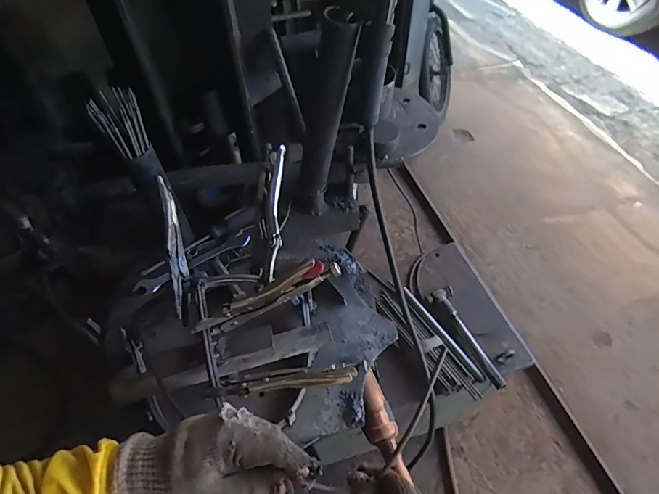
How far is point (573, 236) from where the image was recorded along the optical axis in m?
1.746

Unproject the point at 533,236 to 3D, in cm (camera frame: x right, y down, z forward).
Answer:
(82.6, -4.6, 178.0)

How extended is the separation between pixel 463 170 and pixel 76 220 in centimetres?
177.6

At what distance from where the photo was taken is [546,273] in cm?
166.5

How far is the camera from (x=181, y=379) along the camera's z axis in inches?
19.67

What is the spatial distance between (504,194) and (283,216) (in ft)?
4.798

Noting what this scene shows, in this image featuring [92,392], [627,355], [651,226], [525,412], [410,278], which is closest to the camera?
[410,278]

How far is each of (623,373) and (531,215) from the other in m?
0.706

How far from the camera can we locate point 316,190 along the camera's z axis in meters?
0.733

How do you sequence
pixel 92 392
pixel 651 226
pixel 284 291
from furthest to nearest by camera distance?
pixel 651 226, pixel 92 392, pixel 284 291

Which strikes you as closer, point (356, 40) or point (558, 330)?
point (356, 40)

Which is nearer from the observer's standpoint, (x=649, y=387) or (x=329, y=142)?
(x=329, y=142)

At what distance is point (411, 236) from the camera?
67.51 inches

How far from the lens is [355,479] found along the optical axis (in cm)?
39.3

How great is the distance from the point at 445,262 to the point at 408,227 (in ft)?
2.438

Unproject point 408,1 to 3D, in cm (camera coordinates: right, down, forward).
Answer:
(27.6, -87.9, 149.4)

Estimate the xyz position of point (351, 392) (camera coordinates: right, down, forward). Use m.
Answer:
(0.026, 0.187, 0.533)

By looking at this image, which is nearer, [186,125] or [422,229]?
[186,125]

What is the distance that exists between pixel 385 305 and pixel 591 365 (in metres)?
0.918

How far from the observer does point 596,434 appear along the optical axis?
52.20 inches

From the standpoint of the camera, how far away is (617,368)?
1439mm

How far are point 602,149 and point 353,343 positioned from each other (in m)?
2.191

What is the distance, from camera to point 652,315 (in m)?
1.569
